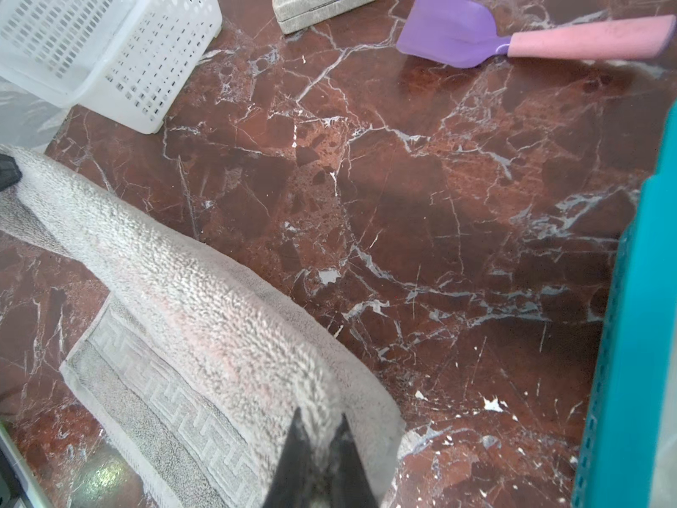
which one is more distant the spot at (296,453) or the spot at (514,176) The spot at (514,176)
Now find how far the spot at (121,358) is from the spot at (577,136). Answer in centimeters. Around 48.8 cm
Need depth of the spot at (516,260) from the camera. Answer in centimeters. Around 24.0 cm
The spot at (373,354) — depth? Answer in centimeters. Around 24.5 cm
